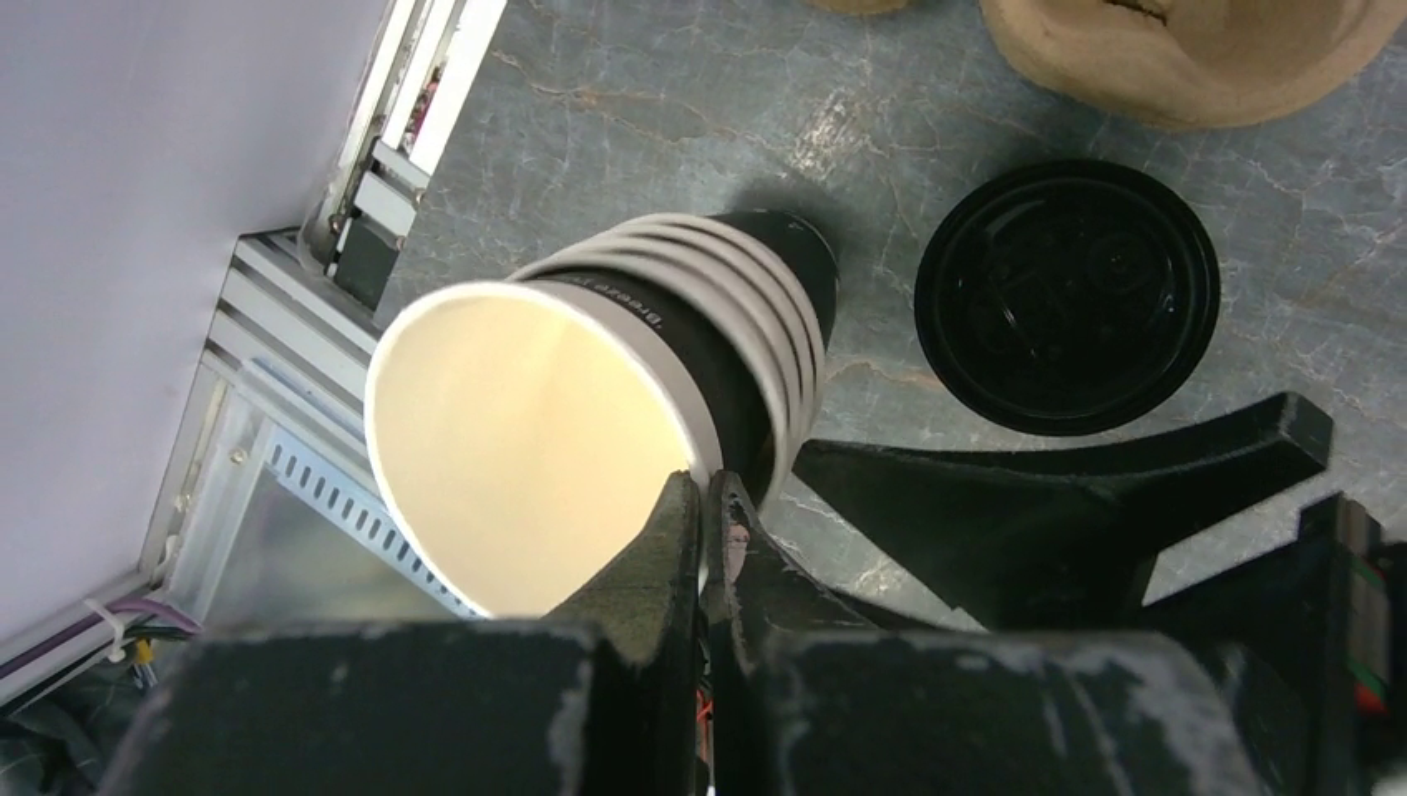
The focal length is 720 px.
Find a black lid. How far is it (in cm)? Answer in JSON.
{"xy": [1067, 291], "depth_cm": 24.2}
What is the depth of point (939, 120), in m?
0.29
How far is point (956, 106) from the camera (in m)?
0.28
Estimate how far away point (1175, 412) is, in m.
0.30
